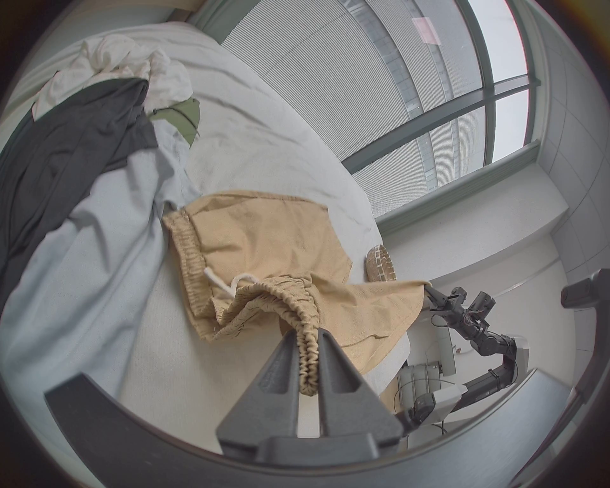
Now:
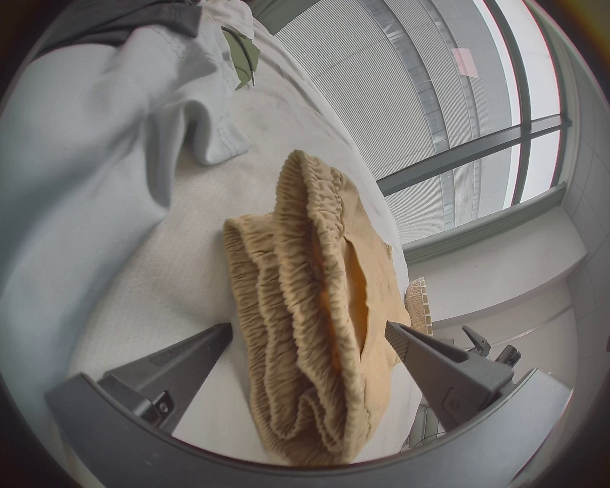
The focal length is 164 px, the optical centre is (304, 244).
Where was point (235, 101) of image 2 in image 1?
[190, 158]
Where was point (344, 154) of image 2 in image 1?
[288, 155]
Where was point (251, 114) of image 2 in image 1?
[201, 166]
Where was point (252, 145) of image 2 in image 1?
[204, 190]
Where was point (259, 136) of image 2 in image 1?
[208, 181]
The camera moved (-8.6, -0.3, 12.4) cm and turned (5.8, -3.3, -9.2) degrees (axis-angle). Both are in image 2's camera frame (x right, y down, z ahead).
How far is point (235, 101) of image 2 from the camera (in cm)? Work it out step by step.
Same point in image 1: (190, 158)
Lens distortion: too large to triangulate
Depth by eye ≈ 11.9 cm
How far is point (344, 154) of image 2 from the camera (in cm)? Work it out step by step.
Same point in image 1: (288, 155)
Lens distortion: too large to triangulate
Depth by eye ≈ 39.5 cm
